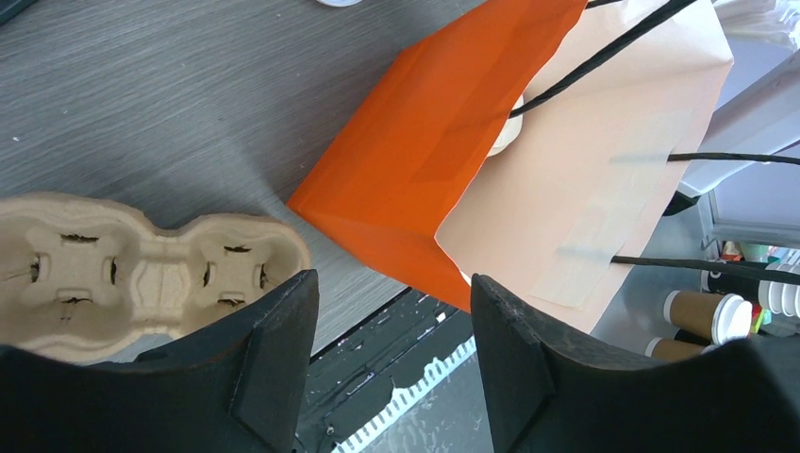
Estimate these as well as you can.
Left or right of the gripper: the bag at (524, 216)? Tell me briefly. Answer: Looks like right.
right shift needed to reach the tan moulded-pulp tray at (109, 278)? Write 1 for yes and 0 for no. Answer: 0
